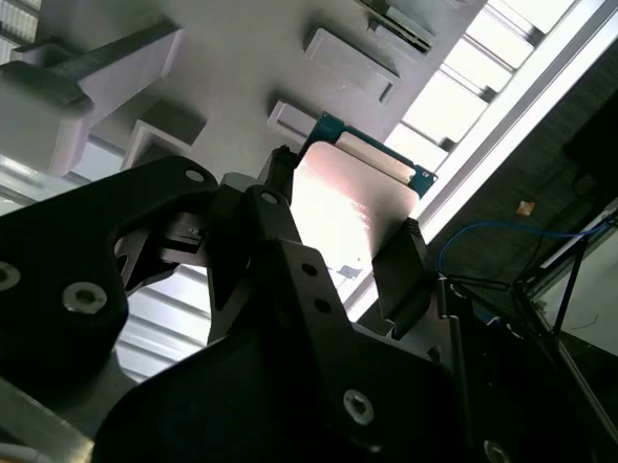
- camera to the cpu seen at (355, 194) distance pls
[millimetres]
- approx. 148mm
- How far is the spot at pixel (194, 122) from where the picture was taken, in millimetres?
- approx. 265mm
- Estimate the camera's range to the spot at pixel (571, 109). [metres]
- approx. 1.083m
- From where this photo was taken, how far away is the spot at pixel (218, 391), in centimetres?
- approx. 6.5cm
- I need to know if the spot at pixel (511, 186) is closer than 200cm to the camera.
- yes
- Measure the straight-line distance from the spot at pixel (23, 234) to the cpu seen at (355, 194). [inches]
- approx. 4.0in
